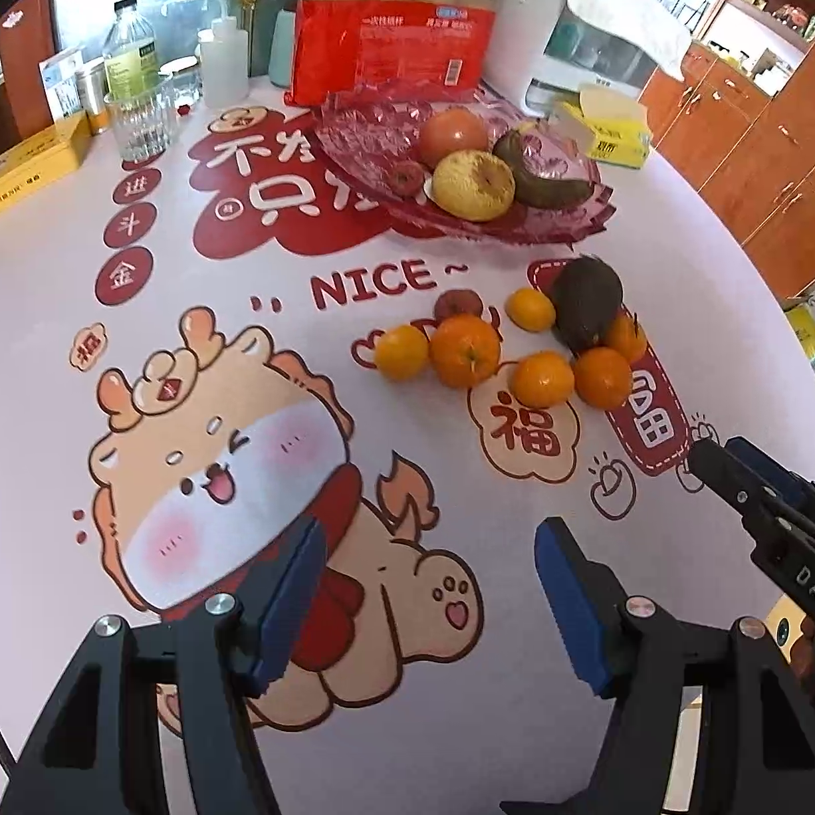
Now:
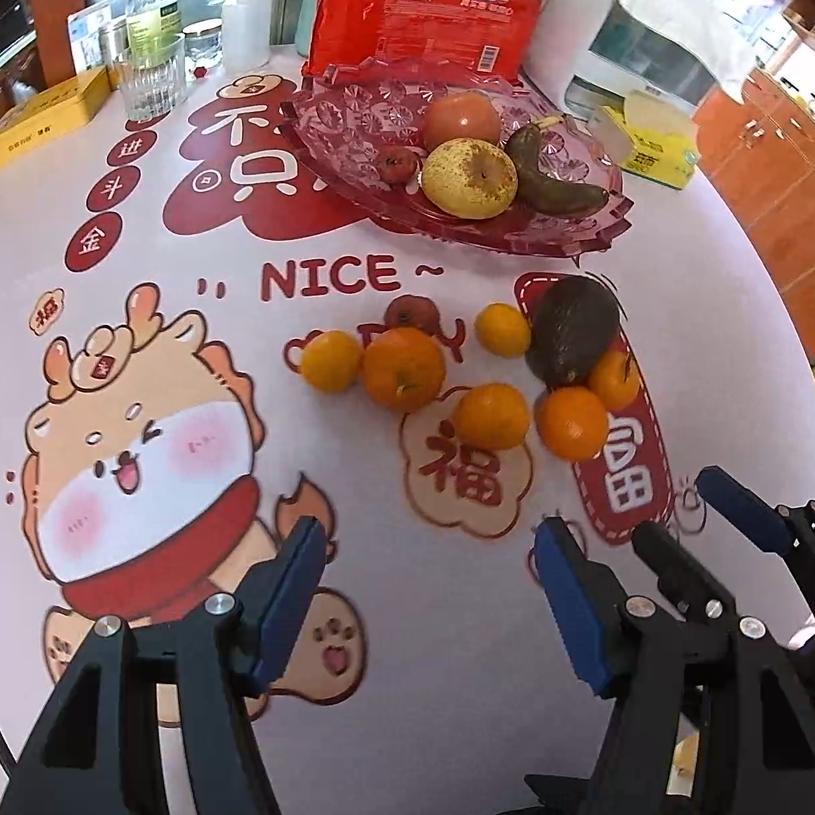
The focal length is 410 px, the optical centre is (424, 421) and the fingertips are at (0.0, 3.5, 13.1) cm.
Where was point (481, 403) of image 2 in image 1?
[532, 371]
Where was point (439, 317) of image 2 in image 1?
[482, 305]
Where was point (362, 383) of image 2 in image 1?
[433, 368]
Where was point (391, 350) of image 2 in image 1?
[454, 337]
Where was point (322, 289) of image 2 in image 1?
[370, 294]
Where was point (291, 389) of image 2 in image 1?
[367, 383]
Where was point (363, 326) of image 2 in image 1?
[415, 321]
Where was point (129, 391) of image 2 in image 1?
[204, 407]
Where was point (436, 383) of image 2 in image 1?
[495, 359]
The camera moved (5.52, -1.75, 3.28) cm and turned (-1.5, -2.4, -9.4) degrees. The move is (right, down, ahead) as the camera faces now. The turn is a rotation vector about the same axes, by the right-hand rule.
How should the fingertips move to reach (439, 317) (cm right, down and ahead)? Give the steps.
Match in image 1: (482, 305)
Lens distortion: small
Corrected for the turn = (482, 305) rotated by (1.5, 2.4, 9.4) degrees = (519, 305)
Parallax in x = 519 - 439 = 80 px
Pixels from centre = 519 - 424 = 95 px
Depth = (focal length × move right - pixels from centre × move ahead) / parallax = (410 × 5.52 - 95 × 3.28) / 80 = (2263.2 - 311.6) / 80 = 1951.6 / 80 = 24.4 cm
Right of the camera ≈ 0.9 cm
Down from the camera ≈ -6.4 cm
From the fingertips = (right, down, depth) - fingertips = (0.9, -6.4, 24.4) - (0.0, 3.5, 13.1) = (0.9, -9.9, 11.3) cm
Would closing now pinch that exact spot? no
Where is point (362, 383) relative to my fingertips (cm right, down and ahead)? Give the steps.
Match in image 1: (433, 368)
Lens distortion: small
Corrected for the turn = (433, 368) rotated by (1.5, 2.4, 9.4) degrees = (460, 361)
Parallax in x = 460 - 362 = 98 px
Pixels from centre = 460 - 424 = 36 px
Depth = (focal length × move right - pixels from centre × move ahead) / parallax = (410 × 5.52 - 36 × 3.28) / 98 = (2263.2 - 118.08) / 98 = 2145.12 / 98 = 21.9 cm
Right of the camera = (x - centre x) × depth / focal length = (362 - 424) × 21.9 / 410 = -3.3 cm
Down from the camera = (y - centre y) × depth / focal length = (383 - 421) × 21.9 / 410 = -2.0 cm
From the fingertips = (right, down, depth) - fingertips = (-3.3, -2.0, 21.9) - (0.0, 3.5, 13.1) = (-3.3, -5.5, 8.8) cm
Would closing now pinch that exact spot? no
